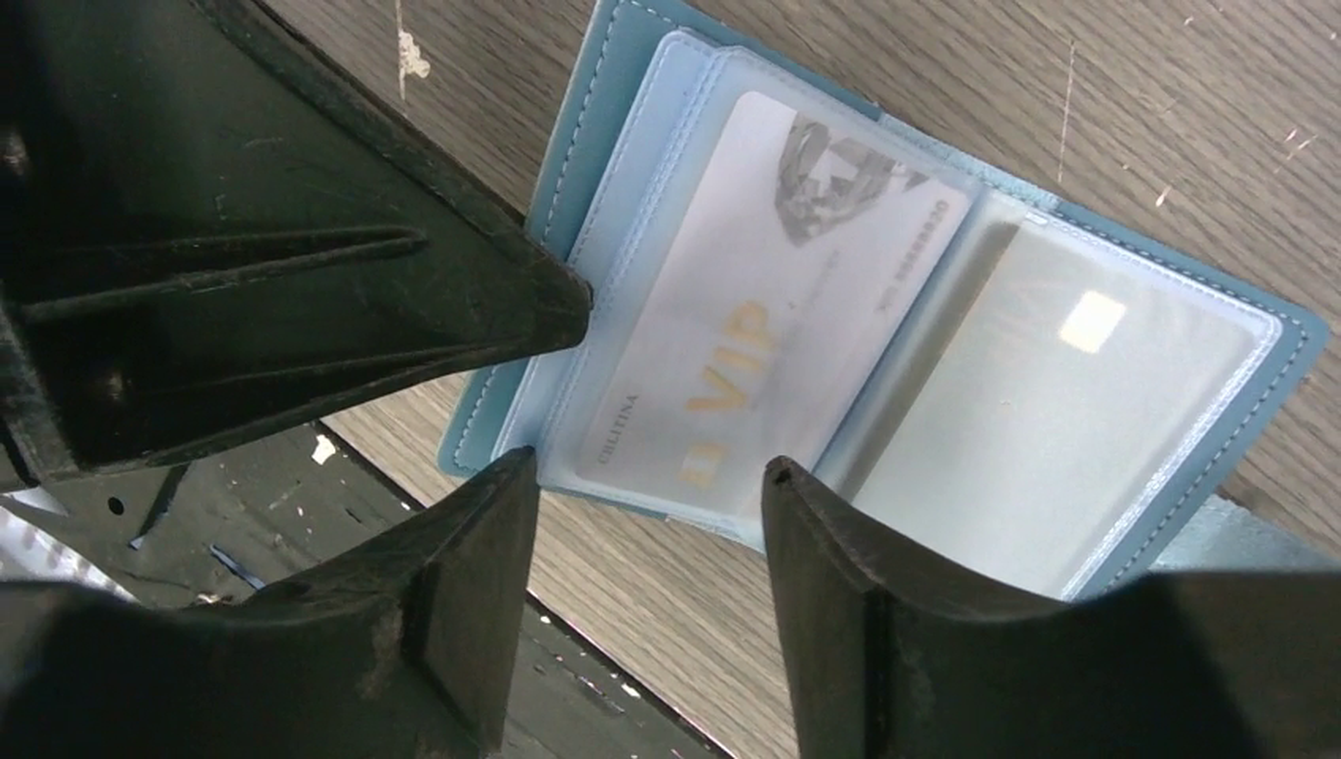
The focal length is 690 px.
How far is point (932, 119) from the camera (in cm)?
14.0
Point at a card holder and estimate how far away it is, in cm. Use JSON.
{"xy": [1053, 513], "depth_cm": 15.7}
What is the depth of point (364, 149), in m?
0.094
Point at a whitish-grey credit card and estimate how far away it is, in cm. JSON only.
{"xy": [816, 230], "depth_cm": 13.1}
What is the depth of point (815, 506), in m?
0.109
